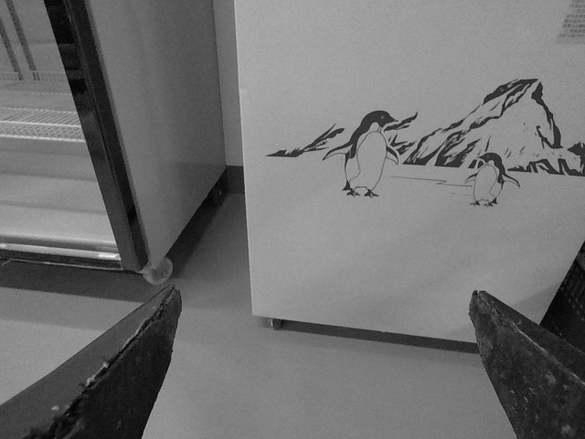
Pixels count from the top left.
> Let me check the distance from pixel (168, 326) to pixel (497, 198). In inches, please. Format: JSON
{"result_in": 20.9}
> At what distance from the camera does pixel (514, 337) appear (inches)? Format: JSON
{"result_in": 3.2}
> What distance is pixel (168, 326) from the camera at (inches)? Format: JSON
{"result_in": 3.6}
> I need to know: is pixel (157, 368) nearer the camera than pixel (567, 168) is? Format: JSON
{"result": true}
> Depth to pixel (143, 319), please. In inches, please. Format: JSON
{"result_in": 3.2}
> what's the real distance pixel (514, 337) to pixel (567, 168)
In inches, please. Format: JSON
{"result_in": 20.0}
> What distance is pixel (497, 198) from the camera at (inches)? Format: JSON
{"result_in": 20.1}
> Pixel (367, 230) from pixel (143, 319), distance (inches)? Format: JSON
{"result_in": 20.1}
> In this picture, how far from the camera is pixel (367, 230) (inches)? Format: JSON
{"result_in": 22.4}
